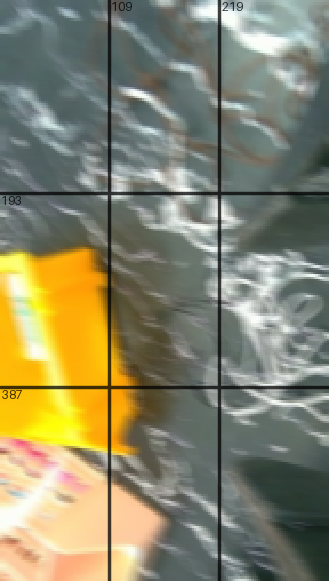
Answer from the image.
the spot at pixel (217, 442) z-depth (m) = 0.359
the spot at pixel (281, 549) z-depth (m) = 0.092
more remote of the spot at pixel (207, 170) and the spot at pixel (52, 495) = spot at pixel (52, 495)
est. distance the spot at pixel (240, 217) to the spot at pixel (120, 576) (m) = 0.366
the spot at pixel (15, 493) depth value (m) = 0.409
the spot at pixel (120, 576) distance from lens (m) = 0.431
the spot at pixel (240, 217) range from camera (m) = 0.301
